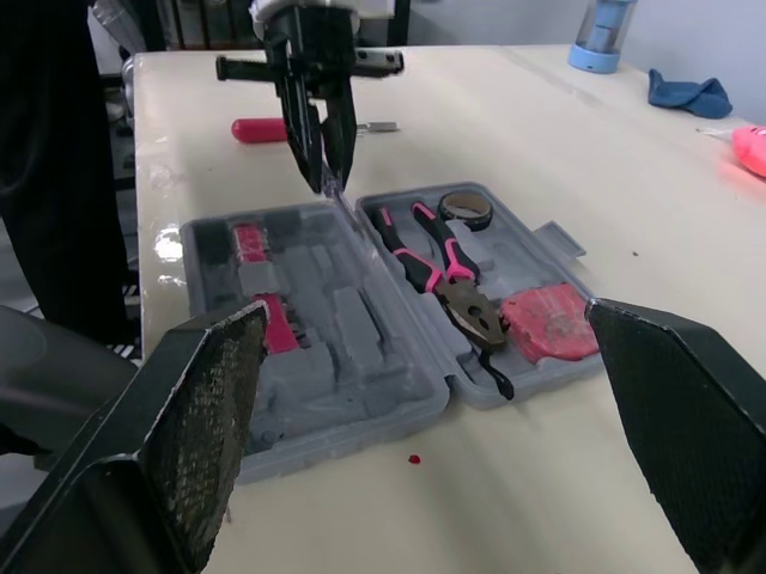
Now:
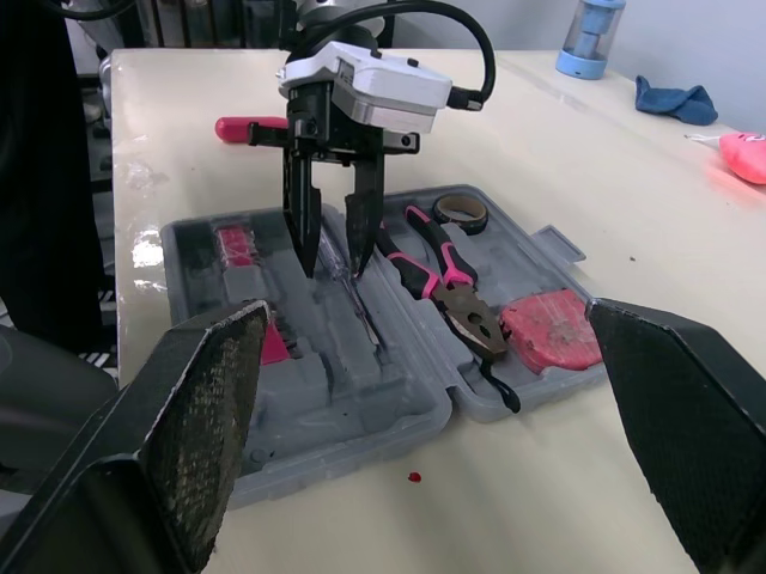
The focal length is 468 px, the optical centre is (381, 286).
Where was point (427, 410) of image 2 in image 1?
[426, 397]
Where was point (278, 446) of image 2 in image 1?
[287, 428]
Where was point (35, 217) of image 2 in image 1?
[62, 214]
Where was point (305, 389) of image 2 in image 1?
[313, 376]
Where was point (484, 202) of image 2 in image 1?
[489, 199]
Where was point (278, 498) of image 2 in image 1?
[287, 474]
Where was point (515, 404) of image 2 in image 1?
[509, 393]
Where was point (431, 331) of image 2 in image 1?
[432, 323]
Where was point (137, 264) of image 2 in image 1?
[158, 260]
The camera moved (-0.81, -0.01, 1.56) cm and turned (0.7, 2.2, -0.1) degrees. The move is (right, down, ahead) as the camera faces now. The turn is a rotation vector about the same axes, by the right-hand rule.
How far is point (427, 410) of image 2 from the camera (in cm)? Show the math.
Match in image 1: (426, 397)
Lens distortion: small
With the camera's turn undone = (426, 397) rotated by (-0.7, -2.2, 0.1) degrees = (408, 403)
Disparity in x = 408 − 427 = -19 px
Pixels from centre = 408 − 381 = 27 px
Depth = (focal length × move right − pixels from centre × move ahead) / disparity = (468 × (-0.81) − 27 × 1.56) / (-19) = (-379.08 − 42.12) / (-19) = -421.2 / (-19) = 22.2 cm
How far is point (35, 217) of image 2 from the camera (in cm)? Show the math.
Match in image 1: (62, 214)
Lens distortion: small
With the camera's turn undone = (62, 214) rotated by (-0.7, -2.2, 0.1) degrees = (36, 217)
Disparity in x = 36 − 35 = 1 px, too small to triangulate
Depth by eye ≈ 84.6 cm
